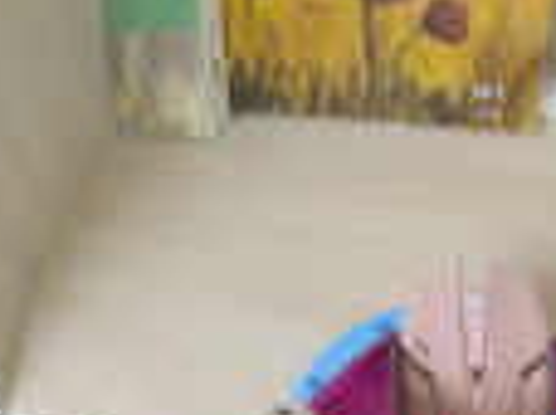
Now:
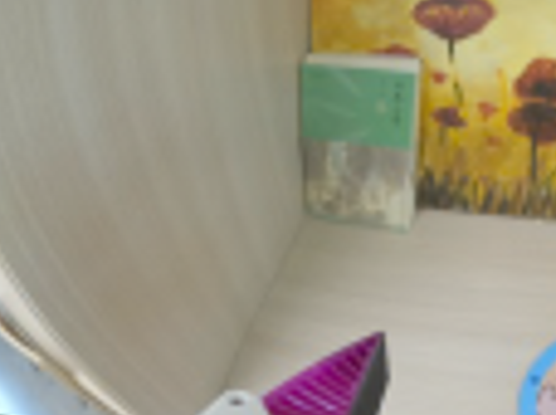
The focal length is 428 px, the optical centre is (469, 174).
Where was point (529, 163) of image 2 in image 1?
[363, 36]
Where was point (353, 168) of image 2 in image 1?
[148, 65]
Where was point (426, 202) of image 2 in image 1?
[241, 104]
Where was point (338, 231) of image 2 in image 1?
[142, 150]
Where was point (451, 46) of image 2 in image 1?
out of view
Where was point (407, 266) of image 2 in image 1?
[195, 191]
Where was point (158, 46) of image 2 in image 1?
out of view
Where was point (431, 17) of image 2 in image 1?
out of view
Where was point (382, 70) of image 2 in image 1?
out of view
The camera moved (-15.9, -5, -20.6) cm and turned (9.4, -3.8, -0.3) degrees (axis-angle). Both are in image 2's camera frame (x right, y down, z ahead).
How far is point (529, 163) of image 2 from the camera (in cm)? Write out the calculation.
Match in image 1: (363, 36)
Lens distortion: too large to triangulate
Depth ≈ 61.2 cm
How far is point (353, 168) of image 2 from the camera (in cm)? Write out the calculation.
Match in image 1: (148, 65)
Lens distortion: too large to triangulate
Depth ≈ 59.5 cm
